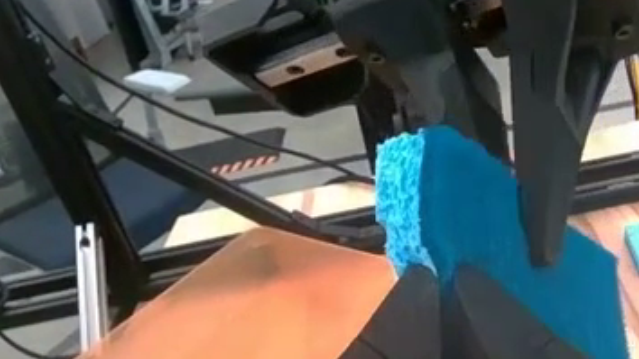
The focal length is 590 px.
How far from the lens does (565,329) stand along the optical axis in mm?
134

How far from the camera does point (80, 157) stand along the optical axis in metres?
0.591

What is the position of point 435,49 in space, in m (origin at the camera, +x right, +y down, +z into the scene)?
(0.031, -0.034, 0.154)

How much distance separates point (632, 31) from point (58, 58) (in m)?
0.539

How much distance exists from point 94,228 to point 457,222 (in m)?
0.571

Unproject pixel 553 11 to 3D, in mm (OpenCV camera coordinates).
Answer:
(56, -40, 135)

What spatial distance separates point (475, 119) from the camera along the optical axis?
149 millimetres

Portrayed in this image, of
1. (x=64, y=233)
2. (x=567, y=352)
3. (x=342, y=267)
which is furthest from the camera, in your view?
(x=64, y=233)

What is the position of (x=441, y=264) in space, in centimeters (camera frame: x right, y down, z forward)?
(2.2, 1.5, 10.3)

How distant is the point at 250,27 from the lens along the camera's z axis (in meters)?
0.184

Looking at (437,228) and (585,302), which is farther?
(585,302)

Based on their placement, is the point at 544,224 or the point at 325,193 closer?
the point at 544,224

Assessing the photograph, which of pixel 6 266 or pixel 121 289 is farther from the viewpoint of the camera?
pixel 6 266

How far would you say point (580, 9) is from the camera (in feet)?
0.483

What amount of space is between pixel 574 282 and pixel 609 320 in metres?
0.022

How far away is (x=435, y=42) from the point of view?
153 millimetres

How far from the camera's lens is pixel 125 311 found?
25.79 inches

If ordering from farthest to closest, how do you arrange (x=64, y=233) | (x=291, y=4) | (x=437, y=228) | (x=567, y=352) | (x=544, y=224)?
1. (x=64, y=233)
2. (x=291, y=4)
3. (x=544, y=224)
4. (x=437, y=228)
5. (x=567, y=352)

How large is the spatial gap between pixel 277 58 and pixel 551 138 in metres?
0.103

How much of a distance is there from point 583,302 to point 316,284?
1.456 ft

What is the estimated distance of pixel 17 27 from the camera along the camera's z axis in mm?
540

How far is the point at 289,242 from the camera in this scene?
589 millimetres

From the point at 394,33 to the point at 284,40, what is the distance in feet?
0.174
